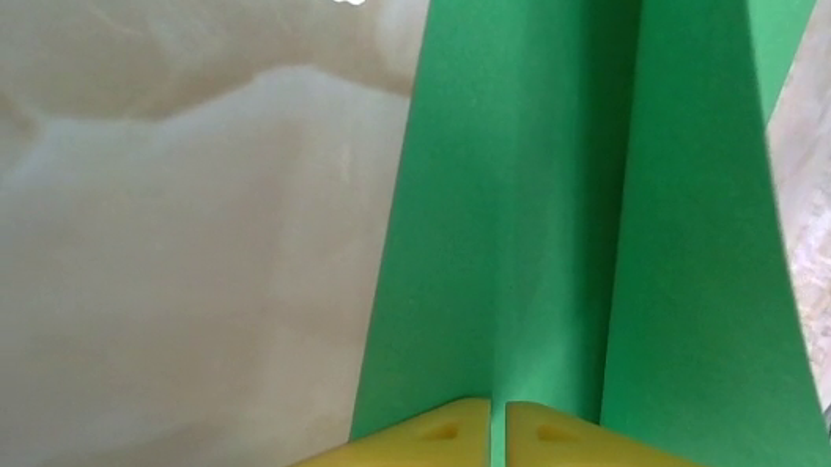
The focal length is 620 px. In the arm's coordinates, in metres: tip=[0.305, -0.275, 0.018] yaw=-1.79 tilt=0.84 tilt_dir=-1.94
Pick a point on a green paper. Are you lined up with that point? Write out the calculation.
Green paper: pixel (709, 375)
Where the gripper would land if lowered vertically: (478, 413)
Gap right in the image ≈ 0.024 m
Gap up in the image ≈ 0.007 m
Image right, in the arm's axes = (cos(yaw), sin(yaw)) = (cos(-1.79), sin(-1.79)) = (-0.217, -0.976)
Image up, in the arm's axes = (-sin(yaw), cos(yaw)) = (0.976, -0.217)
Move = gap right · image right + gap up · image up = 0.024 · (-0.217, -0.976) + 0.007 · (0.976, -0.217) = (0.002, -0.025) m
New position = tip + move = (0.305, -0.275) + (0.002, -0.025) = (0.307, -0.300) m
Length of the move = √(0.002² + (-0.025)²) = 0.025 m
Lined up (within 0.02 m)? 0.025 ≥ 0.02, so no
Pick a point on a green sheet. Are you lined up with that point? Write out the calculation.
Green sheet: pixel (498, 264)
Where the gripper would land if lowered vertically: (478, 413)
Gap right in the image ≈ 0.004 m
Gap up in the image ≈ 0.028 m
Image right, in the arm's axes = (cos(yaw), sin(yaw)) = (cos(-1.79), sin(-1.79)) = (-0.217, -0.976)
Image up, in the arm's axes = (-sin(yaw), cos(yaw)) = (0.976, -0.217)
Move = gap right · image right + gap up · image up = 0.004 · (-0.217, -0.976) + 0.028 · (0.976, -0.217) = (0.026, -0.010) m
New position = tip + move = (0.305, -0.275) + (0.026, -0.010) = (0.331, -0.285) m
Length of the move = √(0.026² + (-0.010)²) = 0.028 m
Lined up (within 0.02 m)? 0.028 ≥ 0.02, so no
